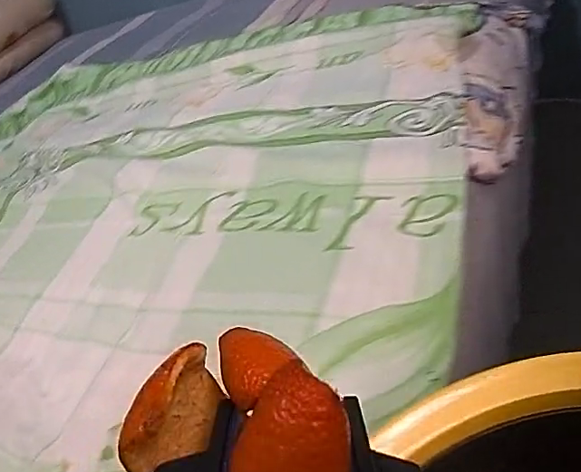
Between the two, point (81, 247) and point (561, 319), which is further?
point (561, 319)

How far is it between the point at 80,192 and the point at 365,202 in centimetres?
40.9

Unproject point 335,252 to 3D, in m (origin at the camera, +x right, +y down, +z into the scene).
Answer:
(0.038, 0.013, 0.463)

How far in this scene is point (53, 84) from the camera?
1.205 metres

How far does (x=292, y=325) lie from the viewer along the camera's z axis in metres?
0.409

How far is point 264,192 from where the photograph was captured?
1.854ft

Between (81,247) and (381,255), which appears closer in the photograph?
(381,255)

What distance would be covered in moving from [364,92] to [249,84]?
7.65 inches

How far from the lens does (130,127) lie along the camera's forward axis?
2.777 ft

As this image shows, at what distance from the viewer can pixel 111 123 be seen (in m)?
0.893

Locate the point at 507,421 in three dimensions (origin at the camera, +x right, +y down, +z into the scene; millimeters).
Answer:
(102, 86, 237)

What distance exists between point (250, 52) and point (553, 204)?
2.481 ft

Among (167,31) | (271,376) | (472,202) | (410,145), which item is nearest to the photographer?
(271,376)

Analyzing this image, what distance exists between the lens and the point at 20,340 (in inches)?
19.71

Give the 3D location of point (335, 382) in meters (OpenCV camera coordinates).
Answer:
(0.030, 0.096, 0.357)

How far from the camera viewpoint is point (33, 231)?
682 millimetres

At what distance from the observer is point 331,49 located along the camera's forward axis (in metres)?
0.803

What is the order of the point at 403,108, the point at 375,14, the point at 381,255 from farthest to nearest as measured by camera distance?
the point at 375,14 → the point at 403,108 → the point at 381,255

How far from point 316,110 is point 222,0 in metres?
1.128

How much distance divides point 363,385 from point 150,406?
0.834 feet

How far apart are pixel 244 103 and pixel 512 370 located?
1.978 ft

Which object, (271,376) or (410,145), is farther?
(410,145)

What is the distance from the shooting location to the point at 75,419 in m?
0.395
